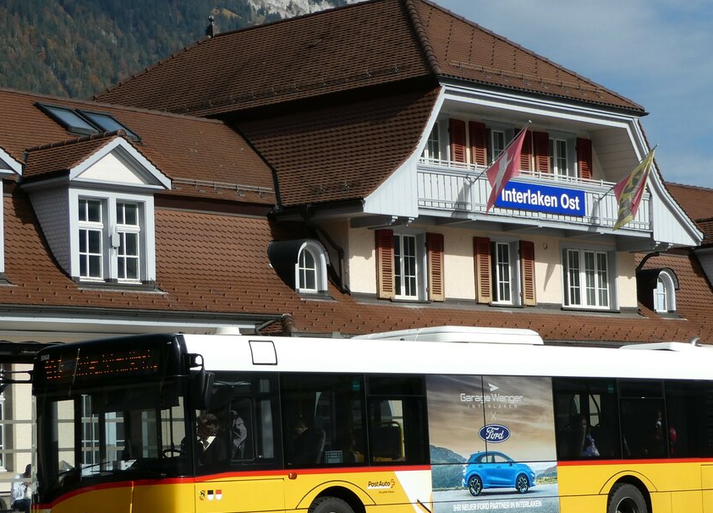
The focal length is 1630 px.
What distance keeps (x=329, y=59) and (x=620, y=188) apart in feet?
24.4

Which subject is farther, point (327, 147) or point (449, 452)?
point (327, 147)

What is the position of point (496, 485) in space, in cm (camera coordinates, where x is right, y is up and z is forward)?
(176, -287, 2032)

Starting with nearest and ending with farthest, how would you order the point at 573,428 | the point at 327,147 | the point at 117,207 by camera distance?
the point at 573,428 < the point at 117,207 < the point at 327,147

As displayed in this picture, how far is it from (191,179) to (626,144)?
39.7ft

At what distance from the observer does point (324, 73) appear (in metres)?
37.1

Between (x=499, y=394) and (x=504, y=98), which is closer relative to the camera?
(x=499, y=394)

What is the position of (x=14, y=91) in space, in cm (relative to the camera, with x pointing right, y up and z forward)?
(-701, 338, 3346)

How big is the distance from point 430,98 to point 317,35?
6.36 meters

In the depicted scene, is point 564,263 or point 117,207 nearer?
point 117,207

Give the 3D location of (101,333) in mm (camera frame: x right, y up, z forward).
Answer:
(-4447, -1345, 28400)

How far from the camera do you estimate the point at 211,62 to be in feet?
138

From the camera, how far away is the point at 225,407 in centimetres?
1755

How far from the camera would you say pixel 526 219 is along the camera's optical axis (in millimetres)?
36515

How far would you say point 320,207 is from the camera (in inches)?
1322

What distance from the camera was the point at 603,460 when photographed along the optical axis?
2182 cm

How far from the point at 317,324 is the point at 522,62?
1003 cm

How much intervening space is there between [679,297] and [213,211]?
16.4 m

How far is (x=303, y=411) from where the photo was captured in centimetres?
1836

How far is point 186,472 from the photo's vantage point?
55.7 feet

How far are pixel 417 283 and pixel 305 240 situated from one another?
3.71 m

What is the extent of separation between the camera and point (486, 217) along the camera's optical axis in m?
35.6

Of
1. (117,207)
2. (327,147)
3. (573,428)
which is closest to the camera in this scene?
(573,428)
